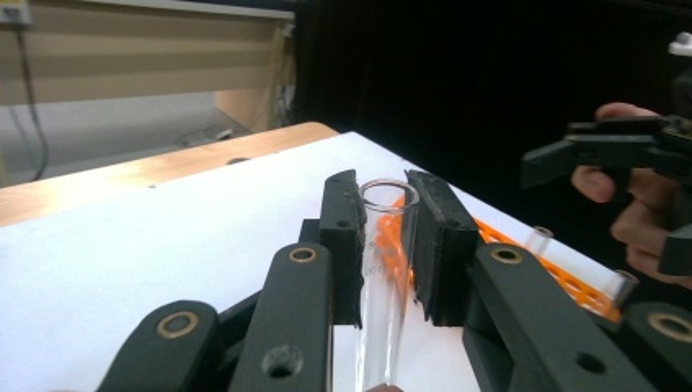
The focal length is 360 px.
Query: Is the point at [159, 74] out past 240 cm from the camera? True or false?
Result: False.
Query: Let me know the depth of the point at [195, 113]. [cm] No need to be exact. Digits only.
Result: 217
Query: Identify whichever of the point at [487, 200] and the point at [289, 240] lies farther from the camera.
Result: point at [487, 200]
Query: What's the depth of the point at [415, 97] in this frame, in cm? No need to be exact. Digits only.
Result: 130
Query: Pick the nearer of the point at [102, 206] and the point at [106, 61].
Result: point at [102, 206]
Query: From the point at [487, 200], how far is the point at [106, 61], in cm? No need to be exact. Digits only.
Result: 148
